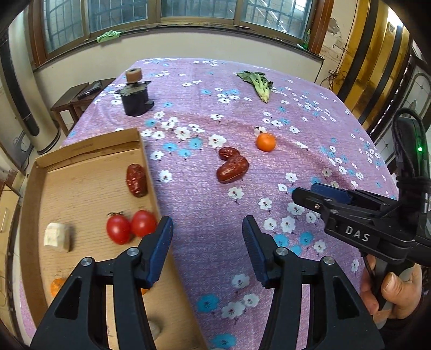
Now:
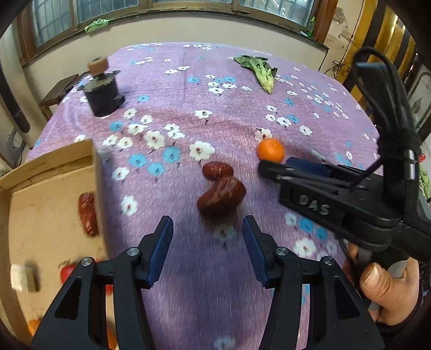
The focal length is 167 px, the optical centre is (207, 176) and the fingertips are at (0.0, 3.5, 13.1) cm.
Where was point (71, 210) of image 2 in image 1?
[115, 180]
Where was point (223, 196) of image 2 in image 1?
[234, 166]
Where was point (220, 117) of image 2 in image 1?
[229, 119]
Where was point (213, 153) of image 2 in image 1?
[225, 143]
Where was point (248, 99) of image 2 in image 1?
[249, 107]
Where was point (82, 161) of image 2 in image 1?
[124, 145]
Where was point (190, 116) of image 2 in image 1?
[207, 118]
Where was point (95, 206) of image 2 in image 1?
[143, 173]
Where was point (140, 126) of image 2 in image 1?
[171, 124]
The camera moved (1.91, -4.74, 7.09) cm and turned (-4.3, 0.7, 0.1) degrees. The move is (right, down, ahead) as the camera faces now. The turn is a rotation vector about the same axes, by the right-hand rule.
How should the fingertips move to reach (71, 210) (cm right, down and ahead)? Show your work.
In image 1: (115, 180)
Lens distortion: too large to triangulate
Depth by eye ≈ 13.5 cm
Right of the camera ≈ -14.9 cm
Down from the camera ≈ 3.7 cm
From the fingertips = (right, down, depth) − fingertips = (-14.9, 3.7, 13.5) − (0.0, 3.5, 13.1) = (-14.9, 0.2, 0.4) cm
Between the fingers? no
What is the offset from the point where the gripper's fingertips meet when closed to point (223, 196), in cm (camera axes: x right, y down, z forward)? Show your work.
In image 1: (234, 166)
Lens distortion: small
With the camera's turn undone = (234, 166) rotated by (4.3, -0.7, -0.1) degrees = (232, 153)
Parallax in y = 153 − 196 = -43 px
Pixels from centre = 153 − 176 = -23 px
Depth = (focal length × move down − pixels from centre × move ahead) / parallax = (167 × (-4.74) − (-23) × 7.09) / (-43) = (-791.58 − (-163.07)) / (-43) = -628.51 / (-43) = 14.6 cm
Right of the camera = (x − centre x) × depth / focal length = (223 − 207) × 14.6 / 167 = 1.4 cm
Down from the camera = (y − centre y) × depth / focal length = (196 − 176) × 14.6 / 167 = 1.7 cm
From the fingertips = (right, down, depth) − fingertips = (1.4, 1.7, 14.6) − (0.0, 3.5, 13.1) = (1.4, -1.8, 1.5) cm
Between the fingers? no
